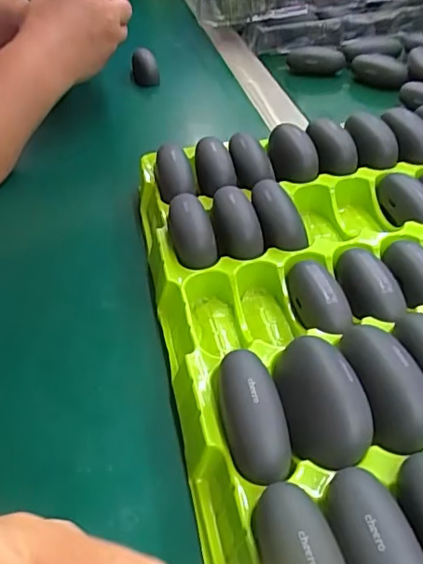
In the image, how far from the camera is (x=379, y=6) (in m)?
0.657

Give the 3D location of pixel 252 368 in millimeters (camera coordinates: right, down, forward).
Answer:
(19, 40, 250)

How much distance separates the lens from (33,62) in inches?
19.73

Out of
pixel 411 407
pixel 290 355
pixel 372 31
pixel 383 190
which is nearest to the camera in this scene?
pixel 411 407

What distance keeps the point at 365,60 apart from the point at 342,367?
440mm

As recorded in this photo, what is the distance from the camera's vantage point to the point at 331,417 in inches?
9.69

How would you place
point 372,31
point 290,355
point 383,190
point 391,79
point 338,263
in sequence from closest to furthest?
point 290,355 < point 338,263 < point 383,190 < point 391,79 < point 372,31

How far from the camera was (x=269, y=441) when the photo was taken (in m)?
0.228

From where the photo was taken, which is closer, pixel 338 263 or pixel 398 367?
pixel 398 367

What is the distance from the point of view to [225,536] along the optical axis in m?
0.231

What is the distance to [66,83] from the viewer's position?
1.736ft

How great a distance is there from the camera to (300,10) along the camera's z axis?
2.127 ft

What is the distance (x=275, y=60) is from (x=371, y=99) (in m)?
0.134

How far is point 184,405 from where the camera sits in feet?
0.890

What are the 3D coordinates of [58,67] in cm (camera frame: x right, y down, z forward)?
(-14.4, -20.0, 51.3)

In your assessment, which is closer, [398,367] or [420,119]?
[398,367]

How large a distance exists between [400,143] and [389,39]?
321 mm

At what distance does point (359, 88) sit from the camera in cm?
60.8

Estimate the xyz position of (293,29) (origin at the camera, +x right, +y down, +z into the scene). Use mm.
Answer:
(96, -295, 654)

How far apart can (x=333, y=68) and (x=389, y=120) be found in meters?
0.232

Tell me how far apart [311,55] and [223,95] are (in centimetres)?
15.2

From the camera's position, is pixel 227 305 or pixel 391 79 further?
pixel 391 79

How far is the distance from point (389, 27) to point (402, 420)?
0.565 metres
